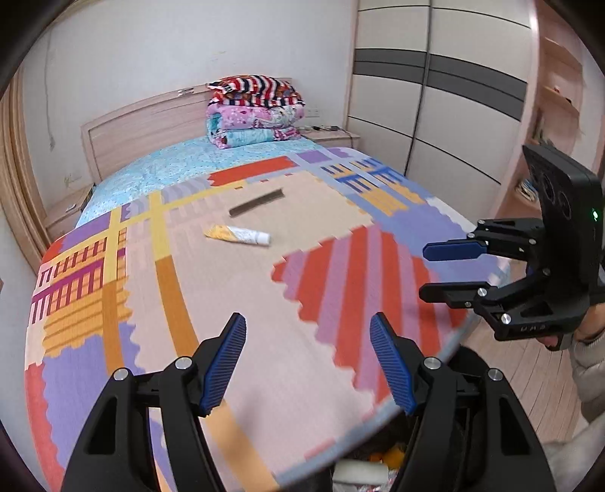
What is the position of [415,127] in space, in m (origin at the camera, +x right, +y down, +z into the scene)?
(0.875, -1.076, 1.538)

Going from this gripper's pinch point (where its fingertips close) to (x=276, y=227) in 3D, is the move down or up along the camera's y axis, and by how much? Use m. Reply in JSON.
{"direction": "up", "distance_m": 0.077}

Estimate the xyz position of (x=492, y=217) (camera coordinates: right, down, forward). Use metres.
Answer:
(1.290, -0.293, 1.229)

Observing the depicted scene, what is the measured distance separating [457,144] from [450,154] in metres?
0.107

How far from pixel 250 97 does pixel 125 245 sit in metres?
1.404

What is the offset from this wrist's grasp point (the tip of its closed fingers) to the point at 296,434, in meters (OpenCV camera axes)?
(-0.009, 0.101, 0.011)

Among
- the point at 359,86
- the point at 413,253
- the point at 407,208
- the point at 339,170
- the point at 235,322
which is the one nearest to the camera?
the point at 235,322

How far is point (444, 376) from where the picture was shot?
0.209 feet

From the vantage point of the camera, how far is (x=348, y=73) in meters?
1.758

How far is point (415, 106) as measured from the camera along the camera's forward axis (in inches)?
56.31

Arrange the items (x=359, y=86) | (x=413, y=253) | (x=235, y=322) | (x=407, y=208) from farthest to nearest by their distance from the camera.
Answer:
(x=359, y=86)
(x=407, y=208)
(x=413, y=253)
(x=235, y=322)

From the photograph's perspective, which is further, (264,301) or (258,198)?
(258,198)

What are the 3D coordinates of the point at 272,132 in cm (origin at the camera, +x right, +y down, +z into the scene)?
(-25.5, -87.9, 142.9)

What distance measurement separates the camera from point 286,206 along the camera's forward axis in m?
0.349

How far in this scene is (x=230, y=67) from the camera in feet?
4.182

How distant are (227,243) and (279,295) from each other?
106mm

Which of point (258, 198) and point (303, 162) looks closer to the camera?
point (258, 198)

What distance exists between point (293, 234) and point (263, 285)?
9.1 cm

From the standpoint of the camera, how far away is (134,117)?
1.114m

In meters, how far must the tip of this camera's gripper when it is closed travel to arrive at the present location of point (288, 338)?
0.084

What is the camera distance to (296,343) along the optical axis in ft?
0.658

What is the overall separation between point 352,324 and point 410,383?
0.502 feet

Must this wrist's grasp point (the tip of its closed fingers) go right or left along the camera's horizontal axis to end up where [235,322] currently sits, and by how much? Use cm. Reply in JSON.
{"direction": "left", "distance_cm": 3.5}

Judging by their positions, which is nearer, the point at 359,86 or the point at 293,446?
the point at 293,446

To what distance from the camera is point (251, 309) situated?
0.222 metres

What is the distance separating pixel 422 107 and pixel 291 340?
1972 mm

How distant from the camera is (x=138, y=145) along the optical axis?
1270mm
